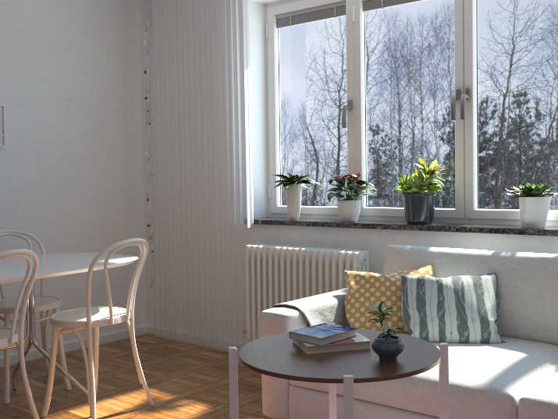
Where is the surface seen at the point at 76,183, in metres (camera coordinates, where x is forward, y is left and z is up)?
(5.02, 1.46, 0.19)

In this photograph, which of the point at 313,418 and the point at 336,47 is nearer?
the point at 313,418

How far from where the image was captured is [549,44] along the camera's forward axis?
3661 mm

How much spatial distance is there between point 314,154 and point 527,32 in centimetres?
159

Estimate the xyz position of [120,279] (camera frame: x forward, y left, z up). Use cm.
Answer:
(533, 121, -54)

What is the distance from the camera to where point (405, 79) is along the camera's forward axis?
13.9 ft

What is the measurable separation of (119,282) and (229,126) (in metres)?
1.54

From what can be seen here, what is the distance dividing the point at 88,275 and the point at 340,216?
164cm

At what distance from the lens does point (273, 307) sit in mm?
3309

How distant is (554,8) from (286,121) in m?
1.92

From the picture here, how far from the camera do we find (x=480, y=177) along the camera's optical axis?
3.95 metres

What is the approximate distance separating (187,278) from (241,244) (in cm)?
61

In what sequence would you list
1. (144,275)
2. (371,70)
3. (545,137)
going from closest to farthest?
1. (545,137)
2. (371,70)
3. (144,275)

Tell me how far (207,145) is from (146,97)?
848 mm

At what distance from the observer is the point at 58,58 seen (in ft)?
16.0

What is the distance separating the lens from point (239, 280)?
4.77 meters

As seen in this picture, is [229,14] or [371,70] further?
[229,14]

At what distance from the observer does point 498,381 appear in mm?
2560

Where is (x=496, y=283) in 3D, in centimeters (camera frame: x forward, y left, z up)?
(320, -101, -34)

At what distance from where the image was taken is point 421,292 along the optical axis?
3.19m

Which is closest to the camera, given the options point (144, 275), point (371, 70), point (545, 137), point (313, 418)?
point (313, 418)

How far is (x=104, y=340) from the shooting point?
5204mm

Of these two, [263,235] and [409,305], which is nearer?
[409,305]
